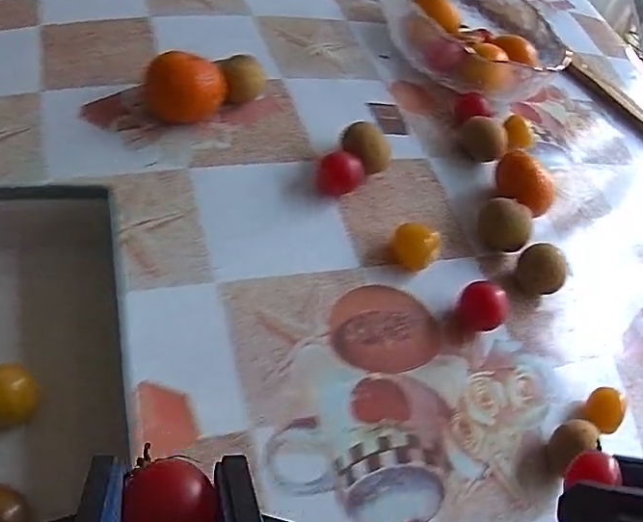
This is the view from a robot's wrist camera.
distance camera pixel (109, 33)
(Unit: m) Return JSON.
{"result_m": 0.315}

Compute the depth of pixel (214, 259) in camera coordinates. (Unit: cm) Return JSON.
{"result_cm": 24.8}

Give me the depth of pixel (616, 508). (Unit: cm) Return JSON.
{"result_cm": 15.1}

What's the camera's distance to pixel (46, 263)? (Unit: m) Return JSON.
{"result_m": 0.220}

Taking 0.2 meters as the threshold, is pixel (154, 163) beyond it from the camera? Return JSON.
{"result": true}

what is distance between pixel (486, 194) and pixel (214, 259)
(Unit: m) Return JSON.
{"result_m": 0.161}

